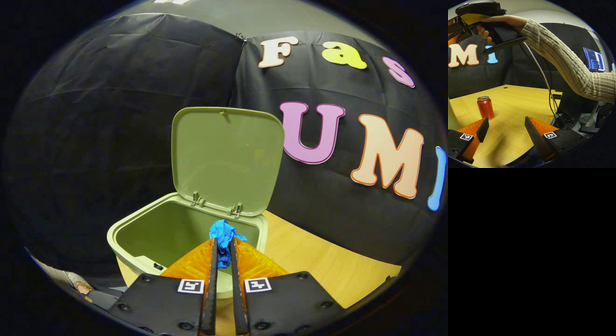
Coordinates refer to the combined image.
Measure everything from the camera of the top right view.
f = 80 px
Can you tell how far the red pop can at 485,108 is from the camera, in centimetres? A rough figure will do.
roughly 21 centimetres

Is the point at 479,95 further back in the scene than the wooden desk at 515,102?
yes

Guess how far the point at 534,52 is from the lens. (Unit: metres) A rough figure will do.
roughly 0.91 metres

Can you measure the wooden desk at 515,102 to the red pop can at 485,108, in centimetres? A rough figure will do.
roughly 23 centimetres

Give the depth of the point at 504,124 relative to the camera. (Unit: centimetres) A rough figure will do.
roughly 22 centimetres

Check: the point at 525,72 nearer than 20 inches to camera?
no

